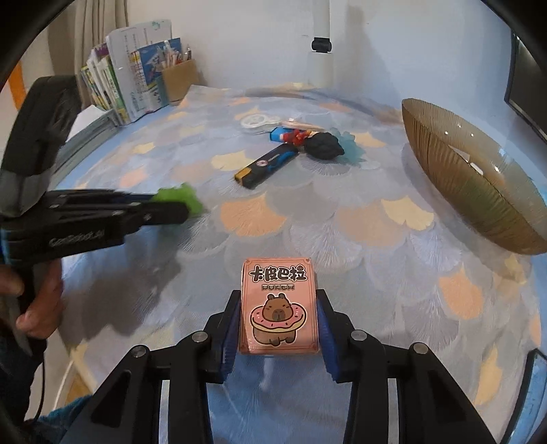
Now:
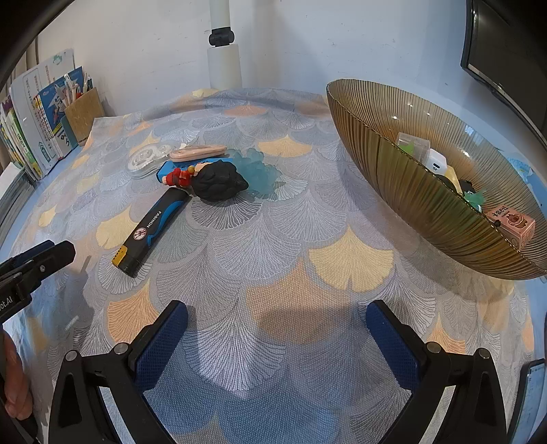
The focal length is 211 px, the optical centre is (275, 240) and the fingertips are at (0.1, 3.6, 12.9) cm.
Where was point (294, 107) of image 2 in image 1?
[373, 113]
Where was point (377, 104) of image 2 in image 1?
[435, 120]
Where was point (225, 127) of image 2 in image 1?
[322, 115]
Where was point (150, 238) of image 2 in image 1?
[270, 167]
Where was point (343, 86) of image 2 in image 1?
[412, 103]
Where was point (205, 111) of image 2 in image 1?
[303, 100]
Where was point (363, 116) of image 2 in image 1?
[424, 128]
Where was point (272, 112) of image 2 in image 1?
[357, 113]
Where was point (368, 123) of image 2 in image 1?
[429, 130]
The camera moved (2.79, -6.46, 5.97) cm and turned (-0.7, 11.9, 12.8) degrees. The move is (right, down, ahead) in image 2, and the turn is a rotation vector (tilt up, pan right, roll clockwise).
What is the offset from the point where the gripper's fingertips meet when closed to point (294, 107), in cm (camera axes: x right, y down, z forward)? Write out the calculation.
Match in image 1: (373, 113)
Lens distortion: too large to triangulate
Depth ≈ 24.6 cm
Right of the camera ≈ 2.6 cm
Down from the camera ≈ -18.1 cm
Offset = (right, down, depth) - fingertips = (2.6, -18.1, 24.6) - (0.1, 3.6, 12.9) = (2.5, -21.7, 11.7) cm
Is that point where the fingertips would close? no
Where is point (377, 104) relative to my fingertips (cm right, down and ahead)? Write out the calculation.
Match in image 1: (435, 120)
Lens distortion: too large to triangulate
Depth ≈ 18.5 cm
Right of the camera ≈ 11.8 cm
Down from the camera ≈ -15.8 cm
Offset = (right, down, depth) - fingertips = (11.8, -15.8, 18.5) - (0.1, 3.6, 12.9) = (11.7, -19.4, 5.6) cm
Is that point where the fingertips would close? no
